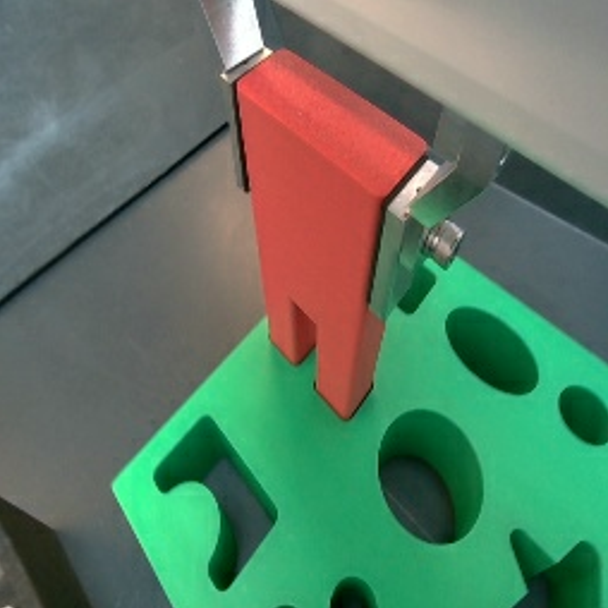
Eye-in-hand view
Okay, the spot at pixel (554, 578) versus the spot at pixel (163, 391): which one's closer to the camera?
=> the spot at pixel (554, 578)
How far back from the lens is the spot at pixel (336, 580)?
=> 168 mm
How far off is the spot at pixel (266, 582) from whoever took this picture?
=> 168 mm
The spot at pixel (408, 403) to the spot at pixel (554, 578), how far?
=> 103 mm
